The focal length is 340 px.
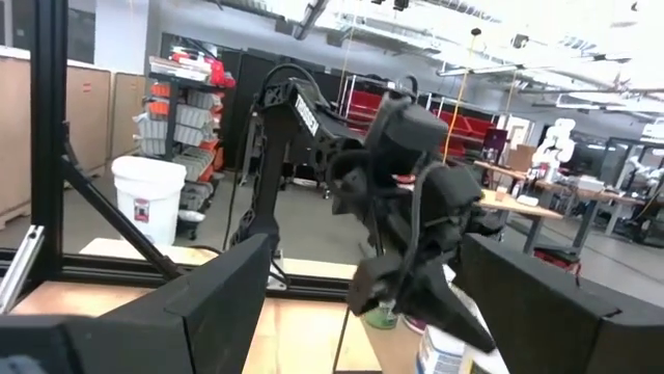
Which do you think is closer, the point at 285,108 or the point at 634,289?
the point at 285,108

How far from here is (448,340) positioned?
0.34 meters

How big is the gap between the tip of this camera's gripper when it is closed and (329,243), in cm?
301.5

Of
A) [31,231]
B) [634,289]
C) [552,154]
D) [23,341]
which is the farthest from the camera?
[634,289]

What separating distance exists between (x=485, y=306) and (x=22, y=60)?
2960mm

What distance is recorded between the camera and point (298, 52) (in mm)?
4688

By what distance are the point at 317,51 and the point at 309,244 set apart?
299.1 centimetres

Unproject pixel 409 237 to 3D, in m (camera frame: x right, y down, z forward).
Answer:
(0.068, 0.044, 0.302)

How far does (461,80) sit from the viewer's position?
4995mm

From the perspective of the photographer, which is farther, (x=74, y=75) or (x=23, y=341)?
(x=74, y=75)

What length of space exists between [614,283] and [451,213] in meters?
4.15

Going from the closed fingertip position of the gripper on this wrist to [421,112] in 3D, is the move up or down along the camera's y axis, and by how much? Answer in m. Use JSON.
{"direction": "up", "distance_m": 0.092}

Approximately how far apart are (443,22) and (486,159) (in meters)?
1.88

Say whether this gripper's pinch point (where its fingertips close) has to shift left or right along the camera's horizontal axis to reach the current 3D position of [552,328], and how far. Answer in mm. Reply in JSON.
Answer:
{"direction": "right", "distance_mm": 34}

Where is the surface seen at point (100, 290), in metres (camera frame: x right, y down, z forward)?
(-0.425, 0.185, 0.607)

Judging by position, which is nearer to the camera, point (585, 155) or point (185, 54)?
point (185, 54)

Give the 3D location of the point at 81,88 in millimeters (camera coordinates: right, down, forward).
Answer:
(-2150, -853, 2839)

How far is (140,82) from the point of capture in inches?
144.45

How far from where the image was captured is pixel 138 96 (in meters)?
3.66

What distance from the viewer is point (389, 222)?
1.043 ft

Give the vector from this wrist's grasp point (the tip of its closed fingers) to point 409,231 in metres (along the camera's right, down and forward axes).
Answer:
(0.059, 0.020, 0.196)

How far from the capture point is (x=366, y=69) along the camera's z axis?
4810 millimetres

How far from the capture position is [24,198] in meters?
2.30

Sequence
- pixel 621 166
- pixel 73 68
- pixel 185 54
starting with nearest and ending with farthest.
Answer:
pixel 185 54
pixel 73 68
pixel 621 166

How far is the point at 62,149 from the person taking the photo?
549 mm

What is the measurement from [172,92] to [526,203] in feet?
9.81

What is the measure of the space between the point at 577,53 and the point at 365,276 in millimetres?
5577
